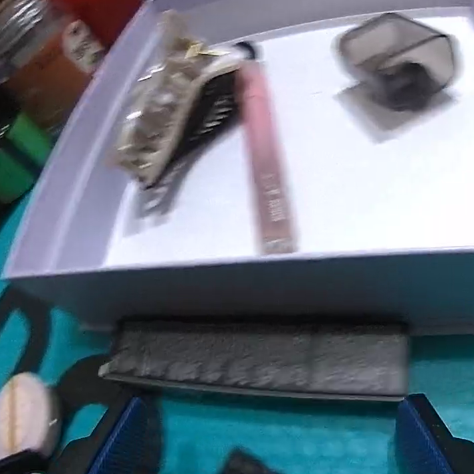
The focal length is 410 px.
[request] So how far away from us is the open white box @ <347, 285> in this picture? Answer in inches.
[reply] It's about 4.5 inches away.
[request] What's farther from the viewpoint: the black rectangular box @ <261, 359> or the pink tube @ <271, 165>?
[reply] The pink tube is deeper.
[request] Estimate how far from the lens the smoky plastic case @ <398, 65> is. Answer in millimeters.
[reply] Close to 156 millimeters.
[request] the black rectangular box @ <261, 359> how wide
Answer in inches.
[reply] 1.0 inches
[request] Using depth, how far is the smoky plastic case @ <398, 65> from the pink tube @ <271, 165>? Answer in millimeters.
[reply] About 74 millimeters.
